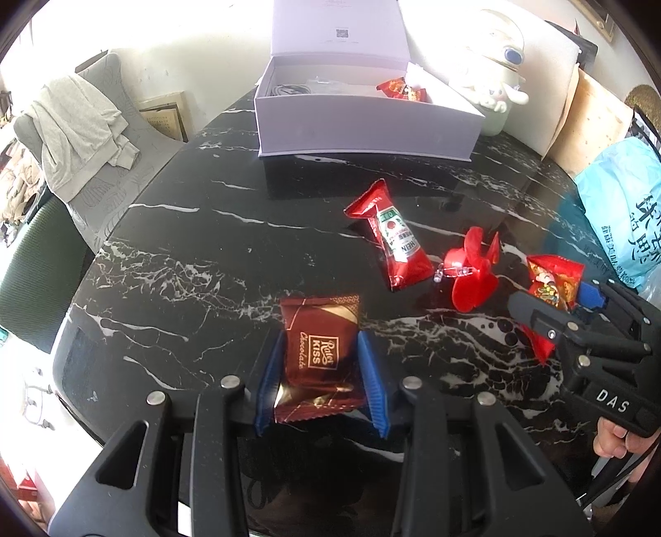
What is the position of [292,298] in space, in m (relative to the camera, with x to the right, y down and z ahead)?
(-0.016, 0.018, 0.134)

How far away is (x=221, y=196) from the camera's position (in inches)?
7.44

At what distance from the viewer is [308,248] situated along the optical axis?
162 millimetres

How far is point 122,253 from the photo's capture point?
0.518 ft

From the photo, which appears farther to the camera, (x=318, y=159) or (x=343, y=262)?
(x=318, y=159)

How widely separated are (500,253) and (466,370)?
102 millimetres

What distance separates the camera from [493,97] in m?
0.201

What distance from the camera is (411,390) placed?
73 mm

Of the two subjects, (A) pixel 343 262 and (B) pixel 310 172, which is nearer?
(A) pixel 343 262

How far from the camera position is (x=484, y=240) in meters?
0.171

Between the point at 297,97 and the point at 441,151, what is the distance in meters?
0.153

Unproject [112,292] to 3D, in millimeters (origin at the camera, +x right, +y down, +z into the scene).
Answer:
(-155, 20, 140)

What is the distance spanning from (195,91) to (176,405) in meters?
0.926

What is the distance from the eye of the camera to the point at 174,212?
0.590 ft

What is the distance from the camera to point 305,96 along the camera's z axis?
0.563ft

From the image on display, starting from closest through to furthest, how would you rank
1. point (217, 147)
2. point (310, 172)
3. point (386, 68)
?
point (310, 172), point (217, 147), point (386, 68)

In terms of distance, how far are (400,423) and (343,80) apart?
1.440ft

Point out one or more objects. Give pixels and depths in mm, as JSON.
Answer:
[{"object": "brown chocolate packet", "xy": [318, 351], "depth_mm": 115}]
